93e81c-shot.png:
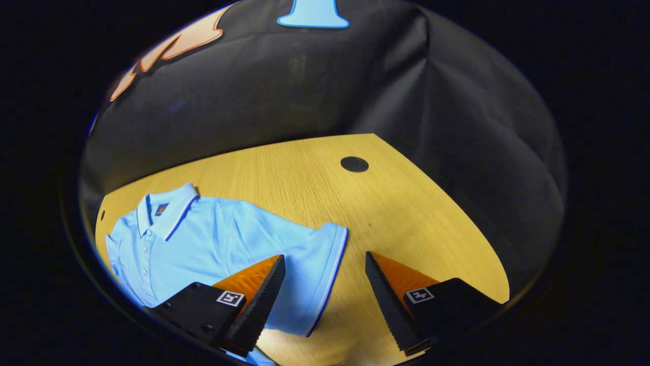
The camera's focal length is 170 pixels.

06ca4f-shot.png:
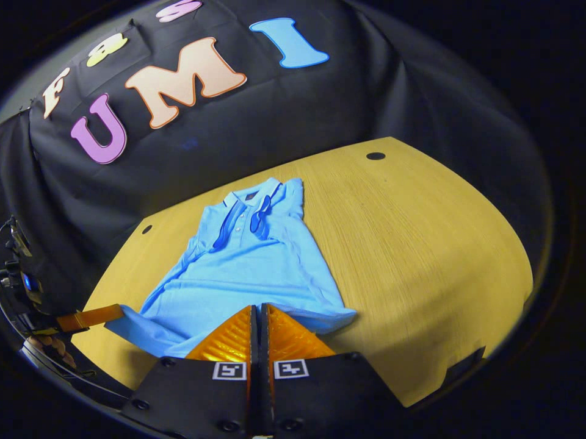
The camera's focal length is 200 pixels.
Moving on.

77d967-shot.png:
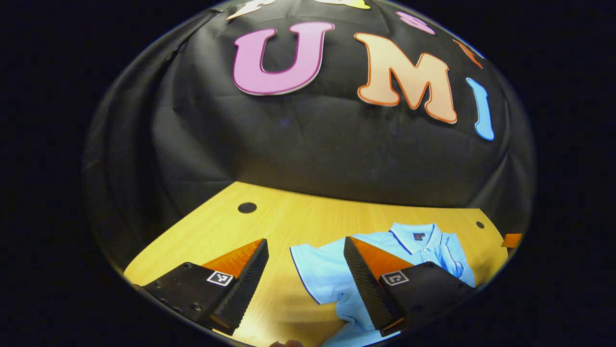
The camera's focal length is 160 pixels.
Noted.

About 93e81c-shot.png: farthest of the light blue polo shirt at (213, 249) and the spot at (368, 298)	The light blue polo shirt at (213, 249).
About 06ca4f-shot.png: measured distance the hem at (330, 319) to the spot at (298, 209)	26 cm.
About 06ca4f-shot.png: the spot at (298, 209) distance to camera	39 cm.
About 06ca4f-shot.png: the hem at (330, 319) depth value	17 cm.
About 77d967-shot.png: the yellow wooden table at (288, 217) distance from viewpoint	36 cm.
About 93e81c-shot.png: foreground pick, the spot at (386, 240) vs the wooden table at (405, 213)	The spot at (386, 240).
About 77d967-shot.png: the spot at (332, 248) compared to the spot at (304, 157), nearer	The spot at (332, 248).
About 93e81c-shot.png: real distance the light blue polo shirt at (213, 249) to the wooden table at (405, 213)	26 cm.
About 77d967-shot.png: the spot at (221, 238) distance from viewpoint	27 cm.
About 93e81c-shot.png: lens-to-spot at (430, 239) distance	17 cm.
